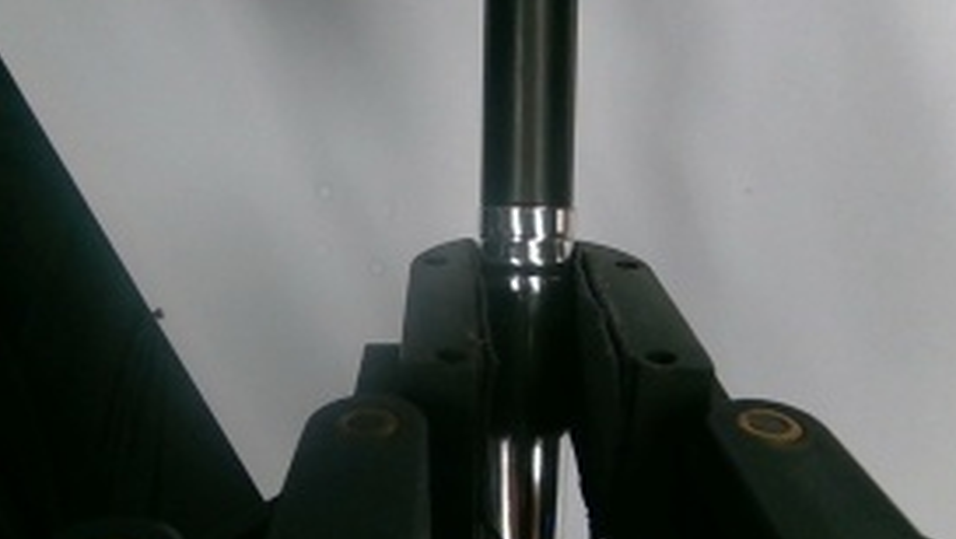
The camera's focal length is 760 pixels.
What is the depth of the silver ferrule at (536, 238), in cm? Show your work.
Physical span ≈ 1.1 cm
Opposite edges: (481, 238), (572, 238)
Span in the image = 572 − 481 = 91 px
Depth = focal length × physical span / span in the image = 760 × 1.1 / 91 = 9.2 cm
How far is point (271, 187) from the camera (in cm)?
18.9
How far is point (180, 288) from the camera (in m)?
0.197
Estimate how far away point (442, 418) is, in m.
0.073
